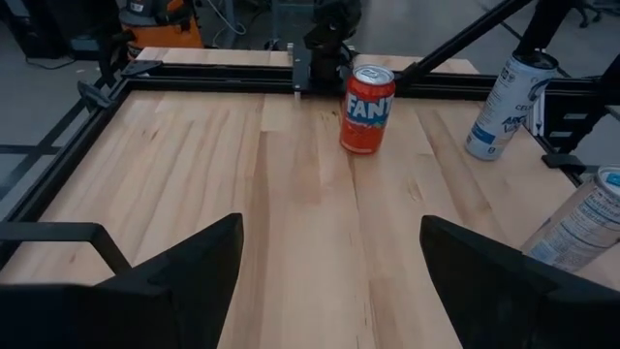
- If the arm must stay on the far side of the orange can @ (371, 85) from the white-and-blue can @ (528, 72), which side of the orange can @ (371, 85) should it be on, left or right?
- Left.
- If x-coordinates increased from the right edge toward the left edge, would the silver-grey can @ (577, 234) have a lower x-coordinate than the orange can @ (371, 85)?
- Yes.
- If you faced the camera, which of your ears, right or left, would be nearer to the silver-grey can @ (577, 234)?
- Left.
